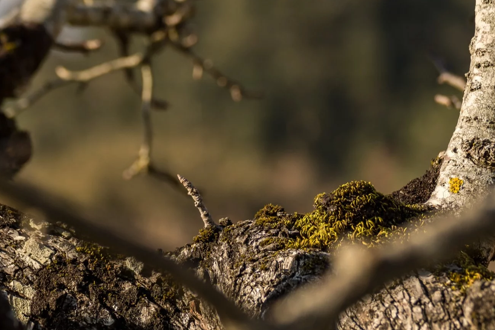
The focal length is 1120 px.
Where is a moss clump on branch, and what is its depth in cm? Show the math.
Location: (338, 219)
Edge pixels: (257, 224), (424, 208)
Size in the image = sqrt((424 - 257)^2 + (224 - 208)^2) = 168 px
Physical size: about 9.7 cm
Distance = focal length * physical size / size in the image = 1120 * 9.7 / 168 = 64.7 cm
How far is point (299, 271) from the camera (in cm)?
60.8
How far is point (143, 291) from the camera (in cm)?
64.2
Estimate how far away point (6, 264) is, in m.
0.668
